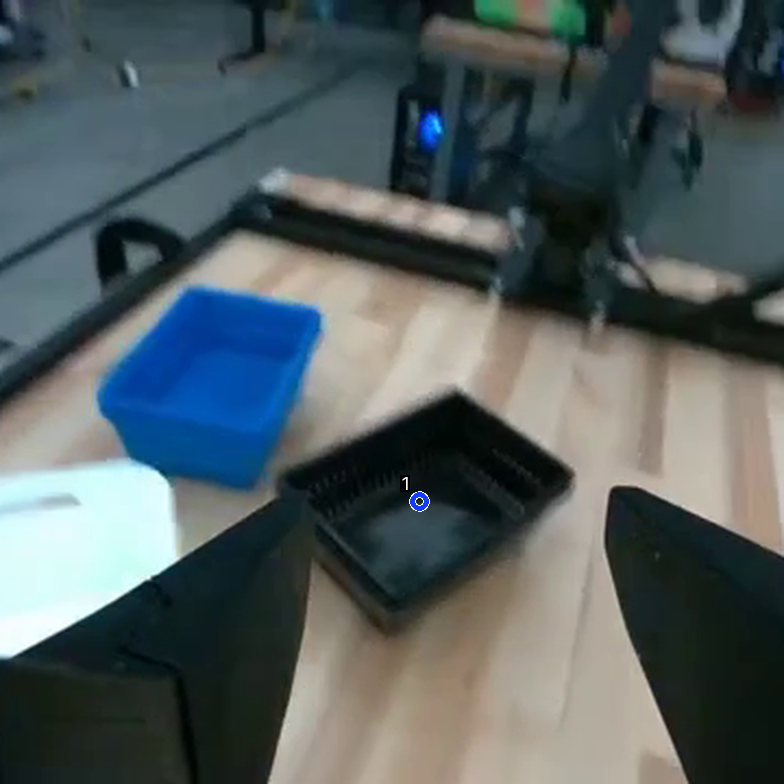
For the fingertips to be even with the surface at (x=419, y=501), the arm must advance 351 mm.
